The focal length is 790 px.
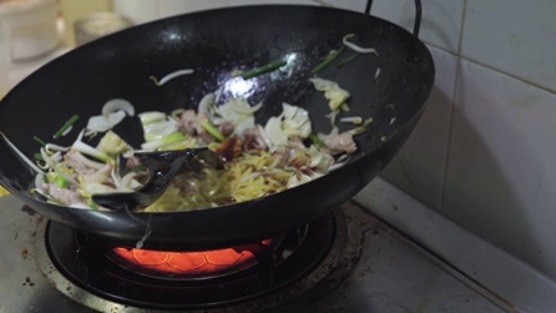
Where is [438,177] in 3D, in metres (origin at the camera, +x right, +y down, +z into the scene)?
(0.18, 0.02, 0.89)

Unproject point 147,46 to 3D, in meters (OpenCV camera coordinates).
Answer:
(-0.16, -0.13, 0.96)

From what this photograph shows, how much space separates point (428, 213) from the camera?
86 cm

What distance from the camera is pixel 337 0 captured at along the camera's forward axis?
3.12 feet

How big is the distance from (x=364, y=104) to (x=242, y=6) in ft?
0.66

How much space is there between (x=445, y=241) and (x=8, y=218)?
0.49m

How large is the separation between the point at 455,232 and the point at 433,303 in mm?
116

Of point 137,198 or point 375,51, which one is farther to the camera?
point 375,51

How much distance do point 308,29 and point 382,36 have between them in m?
0.11

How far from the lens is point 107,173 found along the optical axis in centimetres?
84

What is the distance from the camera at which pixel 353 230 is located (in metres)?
0.85

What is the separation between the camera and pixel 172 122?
3.11 feet

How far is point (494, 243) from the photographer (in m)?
0.84

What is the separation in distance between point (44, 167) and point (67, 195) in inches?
2.2

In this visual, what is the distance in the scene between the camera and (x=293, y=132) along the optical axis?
0.91 m

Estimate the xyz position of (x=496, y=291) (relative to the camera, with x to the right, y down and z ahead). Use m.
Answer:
(0.21, 0.13, 0.77)

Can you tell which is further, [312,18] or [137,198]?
[312,18]

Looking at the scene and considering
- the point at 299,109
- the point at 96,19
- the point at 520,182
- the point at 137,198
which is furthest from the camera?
the point at 96,19

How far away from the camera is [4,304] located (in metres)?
0.75

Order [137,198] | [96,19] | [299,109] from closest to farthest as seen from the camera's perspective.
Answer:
[137,198]
[299,109]
[96,19]

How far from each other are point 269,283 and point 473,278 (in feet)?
0.68

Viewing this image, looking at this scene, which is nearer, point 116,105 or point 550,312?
point 550,312

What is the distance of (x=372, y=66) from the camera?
88 centimetres
